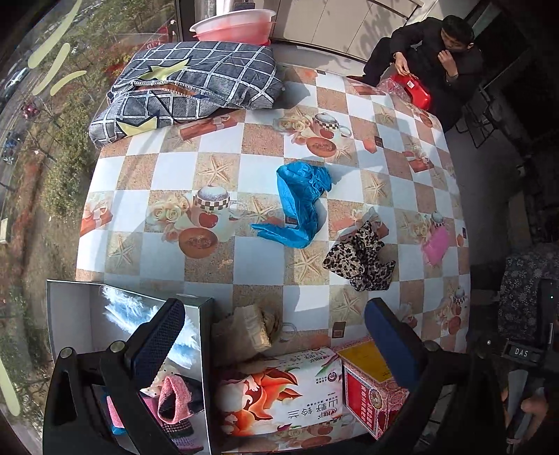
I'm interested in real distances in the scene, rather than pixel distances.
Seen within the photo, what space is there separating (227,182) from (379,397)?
12.36 inches

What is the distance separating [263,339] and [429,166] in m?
0.474

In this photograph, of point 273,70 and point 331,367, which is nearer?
point 331,367

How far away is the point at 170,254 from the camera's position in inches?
10.20

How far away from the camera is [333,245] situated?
0.281 meters

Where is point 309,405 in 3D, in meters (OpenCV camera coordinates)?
(0.040, 0.190, 0.189)

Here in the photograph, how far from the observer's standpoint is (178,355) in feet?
0.672

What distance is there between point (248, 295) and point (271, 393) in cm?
12.6

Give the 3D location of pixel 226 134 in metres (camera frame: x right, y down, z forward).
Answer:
(-0.074, -0.163, 0.302)

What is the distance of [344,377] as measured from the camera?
21.1 cm

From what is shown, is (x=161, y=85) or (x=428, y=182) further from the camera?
(x=428, y=182)

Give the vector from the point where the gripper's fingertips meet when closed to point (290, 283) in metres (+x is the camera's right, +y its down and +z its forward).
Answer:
(0.021, 0.023, 0.147)

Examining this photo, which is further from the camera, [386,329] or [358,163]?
[358,163]

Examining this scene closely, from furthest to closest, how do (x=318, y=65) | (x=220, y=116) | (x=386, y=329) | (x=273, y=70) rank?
(x=318, y=65)
(x=220, y=116)
(x=273, y=70)
(x=386, y=329)

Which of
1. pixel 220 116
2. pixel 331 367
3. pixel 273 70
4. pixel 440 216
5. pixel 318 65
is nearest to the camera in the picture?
pixel 331 367

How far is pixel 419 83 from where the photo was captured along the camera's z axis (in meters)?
0.867

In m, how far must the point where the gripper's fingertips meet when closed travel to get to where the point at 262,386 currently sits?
0.135

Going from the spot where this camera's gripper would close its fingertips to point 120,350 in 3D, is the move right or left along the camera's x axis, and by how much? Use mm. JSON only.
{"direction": "left", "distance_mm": 60}

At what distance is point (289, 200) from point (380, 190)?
0.170 metres

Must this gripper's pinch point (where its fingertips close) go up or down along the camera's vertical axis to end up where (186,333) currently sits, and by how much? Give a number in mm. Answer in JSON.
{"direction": "down", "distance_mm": 69}

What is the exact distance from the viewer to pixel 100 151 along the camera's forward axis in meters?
0.261

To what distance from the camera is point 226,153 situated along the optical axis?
29.6 cm

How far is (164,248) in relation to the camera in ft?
0.850

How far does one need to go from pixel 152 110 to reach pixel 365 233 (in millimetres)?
349

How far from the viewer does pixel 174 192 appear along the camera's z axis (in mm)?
274

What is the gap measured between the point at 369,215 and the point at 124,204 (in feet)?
1.234

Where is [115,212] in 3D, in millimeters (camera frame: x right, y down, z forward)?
(-234, -38, 253)
